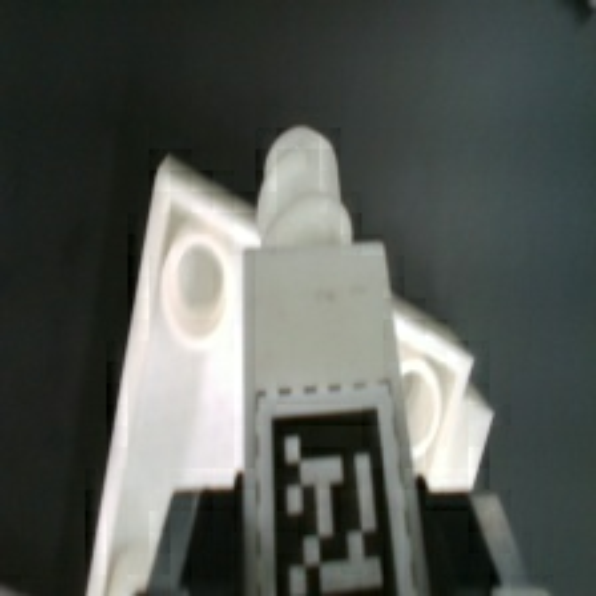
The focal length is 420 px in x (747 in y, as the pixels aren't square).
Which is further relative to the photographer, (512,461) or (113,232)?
(512,461)

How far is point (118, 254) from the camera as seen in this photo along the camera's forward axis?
0.699ft

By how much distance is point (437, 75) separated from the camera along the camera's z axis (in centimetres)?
22.2

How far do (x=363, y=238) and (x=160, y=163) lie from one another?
0.352 feet

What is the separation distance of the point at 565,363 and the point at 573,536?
7.6cm

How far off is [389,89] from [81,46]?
0.494ft

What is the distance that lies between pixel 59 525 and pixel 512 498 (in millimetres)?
272

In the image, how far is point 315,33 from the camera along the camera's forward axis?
0.689 feet

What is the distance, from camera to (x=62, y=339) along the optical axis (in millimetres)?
215

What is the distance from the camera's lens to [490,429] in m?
0.26

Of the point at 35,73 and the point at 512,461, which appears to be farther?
the point at 512,461

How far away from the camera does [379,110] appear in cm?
22.0

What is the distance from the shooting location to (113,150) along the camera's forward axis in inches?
8.10

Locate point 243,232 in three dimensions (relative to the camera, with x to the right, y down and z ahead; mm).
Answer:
(-29, -17, 203)

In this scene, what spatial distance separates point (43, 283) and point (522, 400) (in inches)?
10.74

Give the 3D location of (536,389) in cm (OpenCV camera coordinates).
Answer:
(14.5, 3.4, 26.1)

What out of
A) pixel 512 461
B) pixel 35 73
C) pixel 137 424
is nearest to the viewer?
pixel 35 73

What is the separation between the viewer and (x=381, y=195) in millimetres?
228

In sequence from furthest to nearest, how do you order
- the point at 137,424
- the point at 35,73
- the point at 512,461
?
the point at 512,461, the point at 137,424, the point at 35,73

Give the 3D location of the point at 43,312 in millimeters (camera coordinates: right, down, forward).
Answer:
(-130, 5, 212)

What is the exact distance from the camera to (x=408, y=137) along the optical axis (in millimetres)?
225

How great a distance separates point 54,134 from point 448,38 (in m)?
0.20
